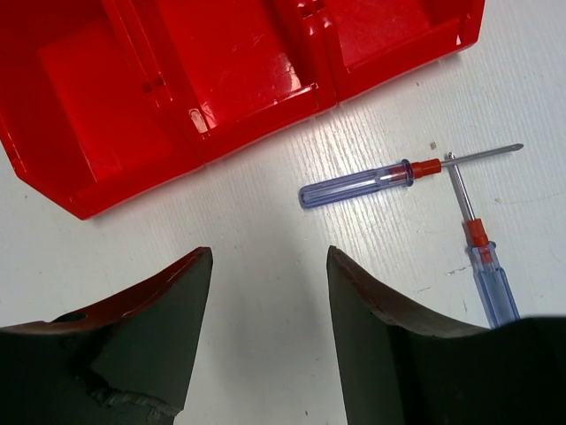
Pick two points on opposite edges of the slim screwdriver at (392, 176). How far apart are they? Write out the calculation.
True span: about 18.4 cm
Edges: (299, 201), (513, 144)
Apparent span = sqrt((513 - 299)^2 + (201 - 144)^2) = 221 px
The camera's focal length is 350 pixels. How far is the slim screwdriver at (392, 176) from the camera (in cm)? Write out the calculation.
Depth = focal length * true span / apparent span = 350 * 18.4 / 221 = 29.1 cm
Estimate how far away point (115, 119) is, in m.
0.318
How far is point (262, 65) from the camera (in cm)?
30.6
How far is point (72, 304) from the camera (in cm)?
33.1
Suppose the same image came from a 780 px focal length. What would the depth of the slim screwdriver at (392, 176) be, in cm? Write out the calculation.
Depth = focal length * true span / apparent span = 780 * 18.4 / 221 = 64.9 cm
